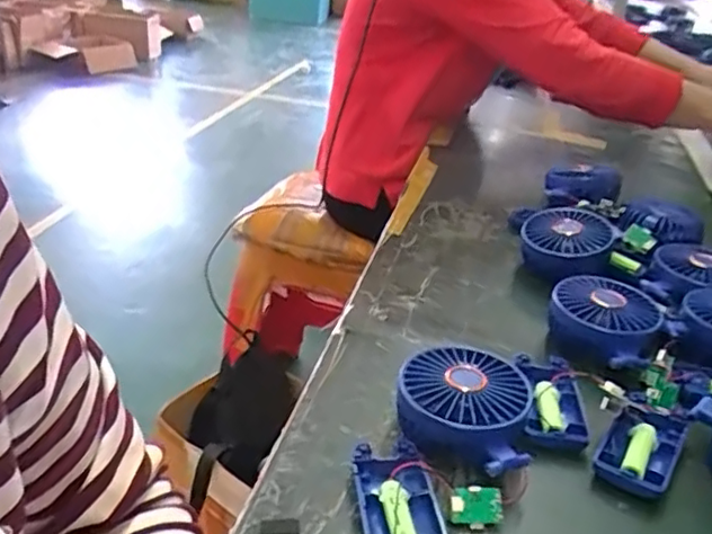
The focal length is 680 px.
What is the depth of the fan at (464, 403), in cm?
46.7
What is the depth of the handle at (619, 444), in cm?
46.7
